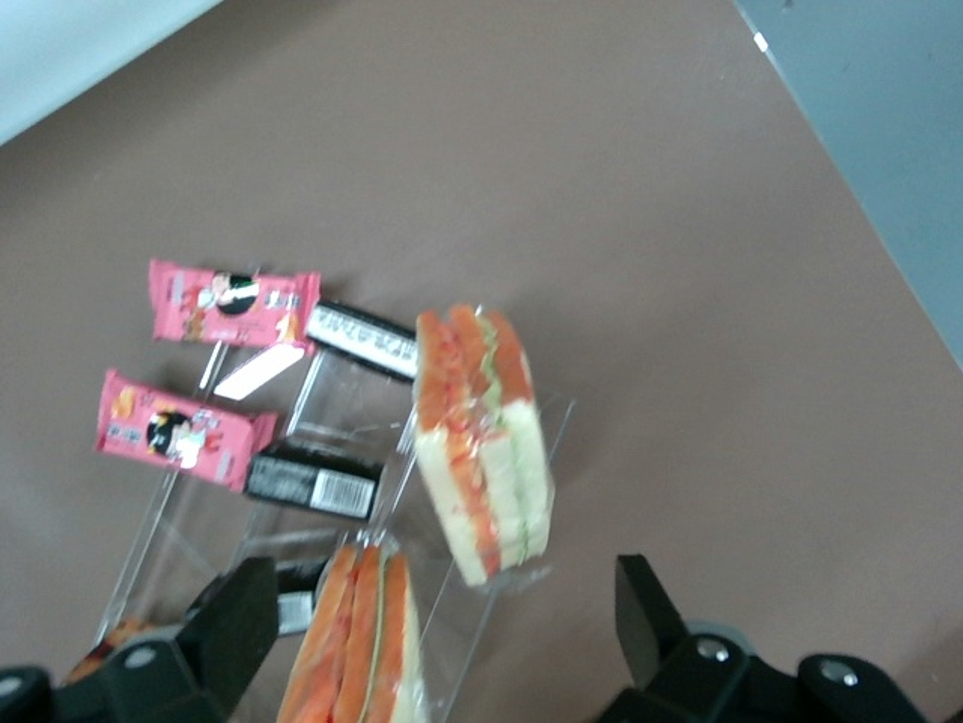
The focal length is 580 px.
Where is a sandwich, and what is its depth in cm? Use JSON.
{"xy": [479, 445], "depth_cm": 22.6}
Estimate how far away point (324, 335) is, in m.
0.328
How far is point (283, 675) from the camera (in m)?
0.470
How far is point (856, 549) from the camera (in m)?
0.510
